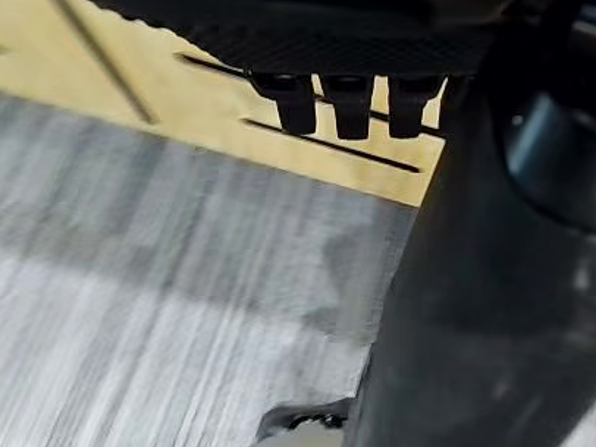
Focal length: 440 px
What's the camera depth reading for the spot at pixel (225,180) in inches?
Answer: 25.6 in
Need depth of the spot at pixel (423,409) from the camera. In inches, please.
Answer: 3.0 in
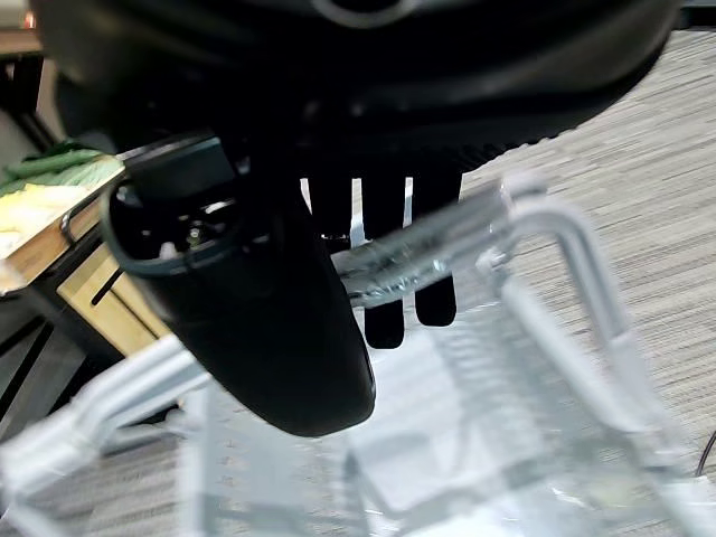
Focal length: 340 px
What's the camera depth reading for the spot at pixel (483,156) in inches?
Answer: 2.5 in
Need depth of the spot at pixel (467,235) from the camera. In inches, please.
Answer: 3.7 in
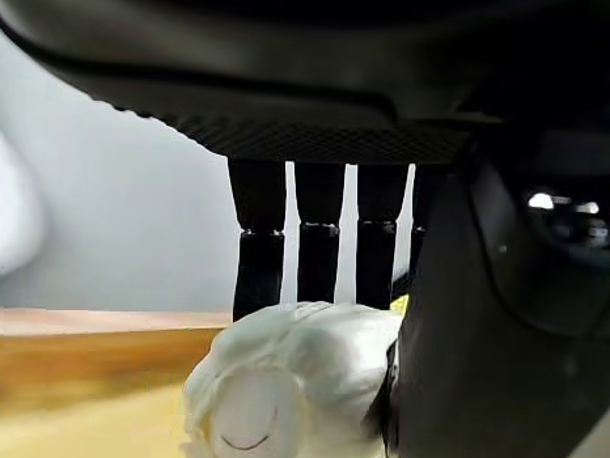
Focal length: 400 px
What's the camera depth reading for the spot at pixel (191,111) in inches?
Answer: 2.8 in
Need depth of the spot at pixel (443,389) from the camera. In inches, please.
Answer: 2.2 in
